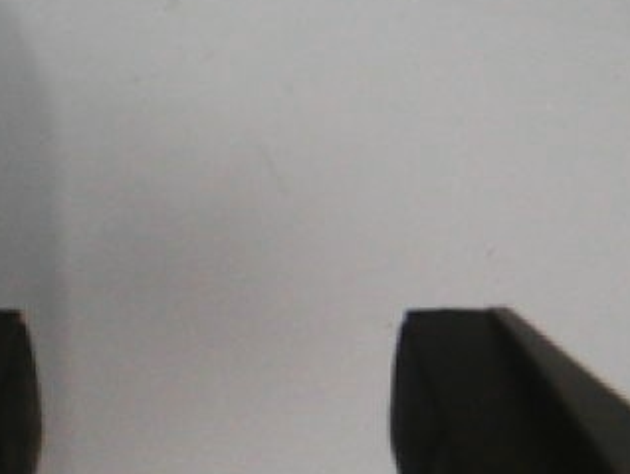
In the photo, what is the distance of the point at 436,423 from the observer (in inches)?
3.92

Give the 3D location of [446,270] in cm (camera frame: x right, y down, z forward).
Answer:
(3.9, 1.0, 30.3)

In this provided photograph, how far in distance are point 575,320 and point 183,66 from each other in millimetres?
140

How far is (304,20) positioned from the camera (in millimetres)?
306

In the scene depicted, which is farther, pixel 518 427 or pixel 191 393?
pixel 191 393

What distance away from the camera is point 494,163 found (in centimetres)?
31.0

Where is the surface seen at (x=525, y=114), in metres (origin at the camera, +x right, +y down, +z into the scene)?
(0.065, -0.039, 0.314)

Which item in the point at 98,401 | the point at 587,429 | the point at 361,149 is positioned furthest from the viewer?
the point at 361,149

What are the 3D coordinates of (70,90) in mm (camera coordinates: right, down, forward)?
(-75, -45, 292)

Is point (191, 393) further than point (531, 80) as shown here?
No

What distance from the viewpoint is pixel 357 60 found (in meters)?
0.308

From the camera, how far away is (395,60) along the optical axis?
1.016 ft

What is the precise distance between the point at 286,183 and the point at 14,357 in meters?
0.200

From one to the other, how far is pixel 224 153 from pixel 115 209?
37 millimetres

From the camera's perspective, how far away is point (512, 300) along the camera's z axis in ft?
1.001

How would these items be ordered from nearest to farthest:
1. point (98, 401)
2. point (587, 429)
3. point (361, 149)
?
point (587, 429) → point (98, 401) → point (361, 149)

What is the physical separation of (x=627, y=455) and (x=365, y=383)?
0.211 meters

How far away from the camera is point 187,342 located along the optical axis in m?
0.288

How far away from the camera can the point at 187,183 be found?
0.294 m

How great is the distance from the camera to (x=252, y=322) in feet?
0.958

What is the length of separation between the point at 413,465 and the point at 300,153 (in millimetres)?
198

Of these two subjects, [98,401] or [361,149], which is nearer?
[98,401]
